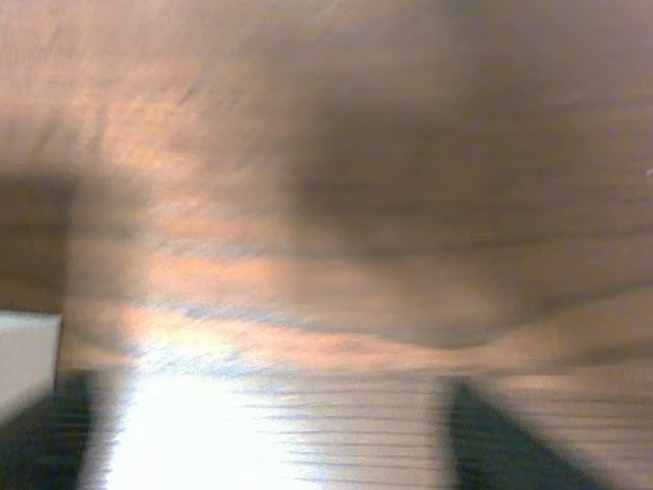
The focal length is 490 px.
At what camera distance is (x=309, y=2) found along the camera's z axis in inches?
8.26

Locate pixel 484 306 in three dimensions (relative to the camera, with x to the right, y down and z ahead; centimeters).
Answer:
(6.2, 2.4, 20.5)

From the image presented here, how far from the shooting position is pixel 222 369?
19.6cm

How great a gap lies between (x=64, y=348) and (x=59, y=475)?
0.136 metres

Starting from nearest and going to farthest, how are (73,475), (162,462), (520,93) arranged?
(73,475) → (162,462) → (520,93)

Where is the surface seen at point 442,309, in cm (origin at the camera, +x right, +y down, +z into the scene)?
(4.5, 2.6, 20.4)

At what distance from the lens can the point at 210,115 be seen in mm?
203

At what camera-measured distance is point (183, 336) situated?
19.6cm

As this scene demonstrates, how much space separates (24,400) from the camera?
0.557ft

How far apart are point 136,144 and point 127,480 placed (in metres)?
0.138

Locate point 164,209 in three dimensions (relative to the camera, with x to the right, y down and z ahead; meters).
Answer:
(-0.068, -0.015, 0.199)

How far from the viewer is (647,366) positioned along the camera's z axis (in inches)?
8.16

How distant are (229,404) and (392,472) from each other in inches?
2.72

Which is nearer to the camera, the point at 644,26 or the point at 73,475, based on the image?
the point at 73,475

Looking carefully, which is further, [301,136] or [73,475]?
[301,136]

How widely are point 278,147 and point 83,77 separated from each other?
0.092m

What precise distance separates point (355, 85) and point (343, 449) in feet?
0.487

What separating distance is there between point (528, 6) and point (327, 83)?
0.091 m

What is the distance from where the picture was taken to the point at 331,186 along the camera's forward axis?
0.205 m

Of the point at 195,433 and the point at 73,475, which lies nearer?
the point at 73,475

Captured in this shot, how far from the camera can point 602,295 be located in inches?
8.20

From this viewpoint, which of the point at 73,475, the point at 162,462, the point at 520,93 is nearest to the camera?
the point at 73,475

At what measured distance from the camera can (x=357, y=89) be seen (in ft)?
0.684
